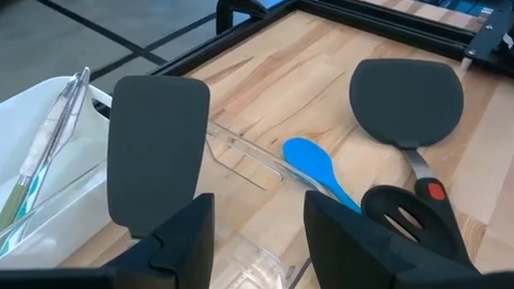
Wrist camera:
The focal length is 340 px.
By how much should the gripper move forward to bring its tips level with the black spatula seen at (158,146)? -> 14.2 cm
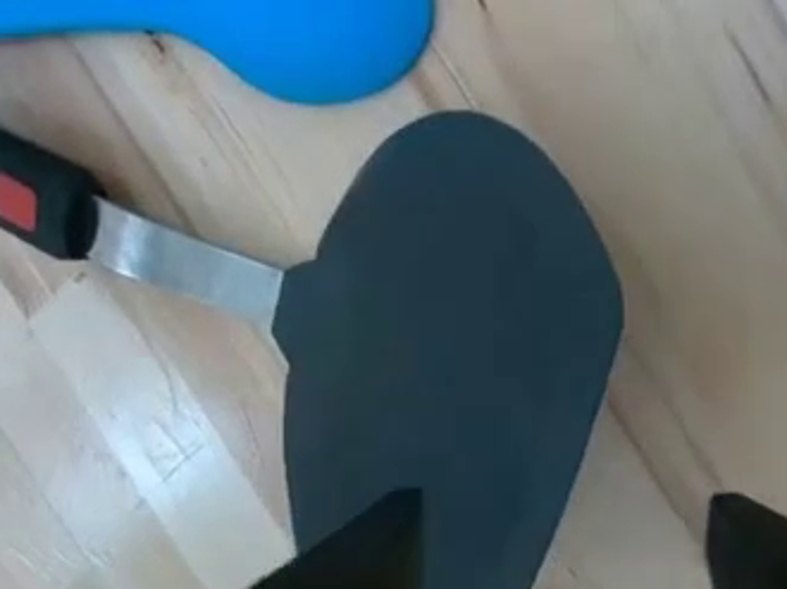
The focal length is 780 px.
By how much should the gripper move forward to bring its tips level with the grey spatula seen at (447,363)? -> 4.1 cm
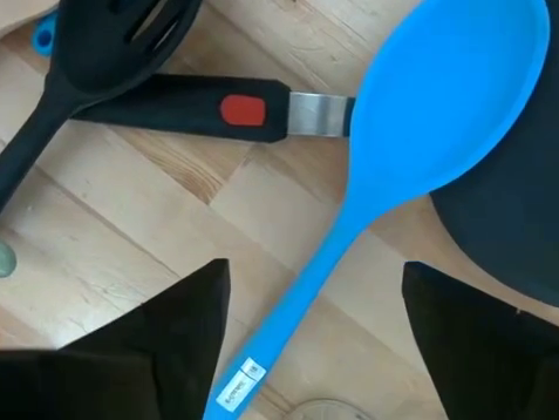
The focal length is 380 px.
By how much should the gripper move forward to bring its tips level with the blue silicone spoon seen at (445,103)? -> 5.4 cm
